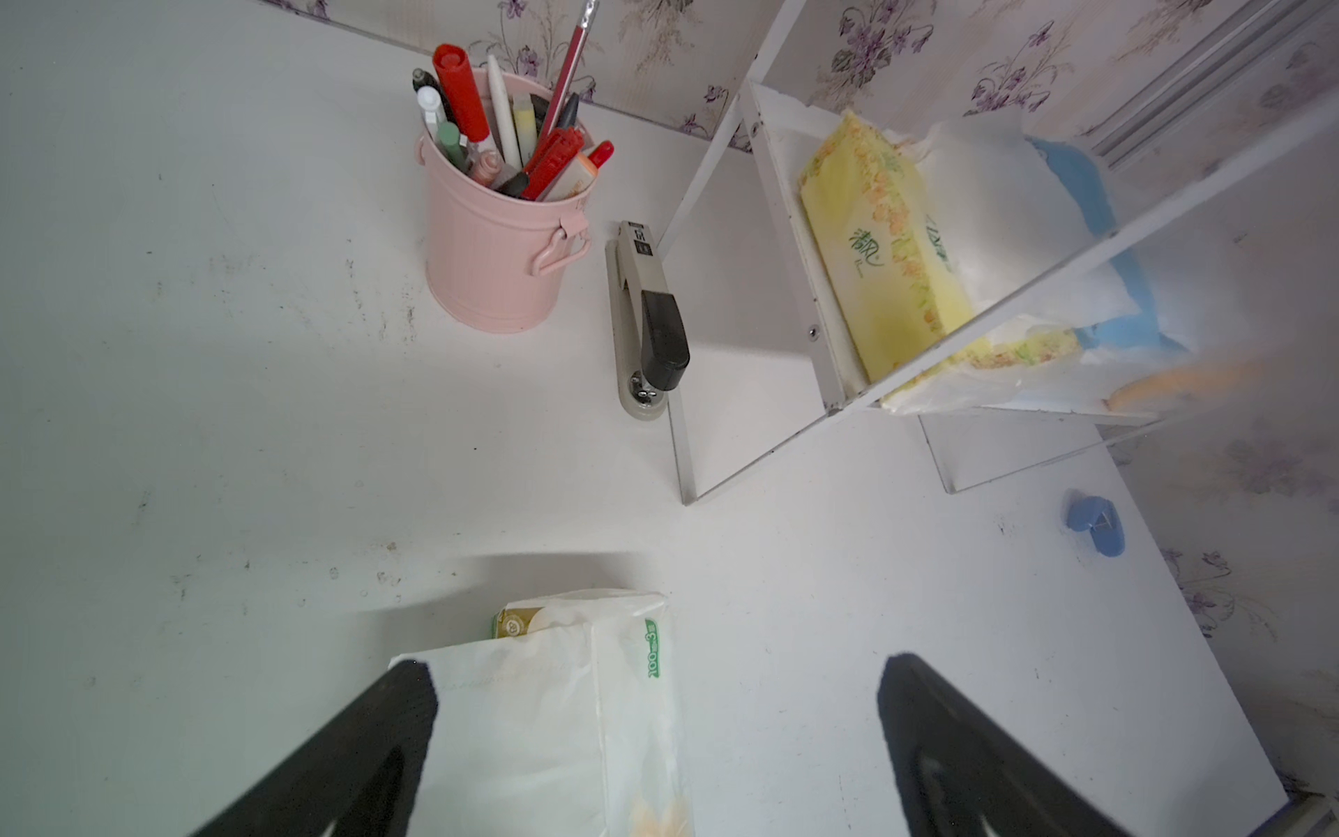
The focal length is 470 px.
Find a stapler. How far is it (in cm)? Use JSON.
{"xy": [644, 309], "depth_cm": 32.6}
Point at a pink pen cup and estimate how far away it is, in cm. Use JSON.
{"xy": [499, 242], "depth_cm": 26.0}
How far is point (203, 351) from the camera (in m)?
0.26
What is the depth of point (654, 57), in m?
0.48
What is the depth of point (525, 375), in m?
0.33
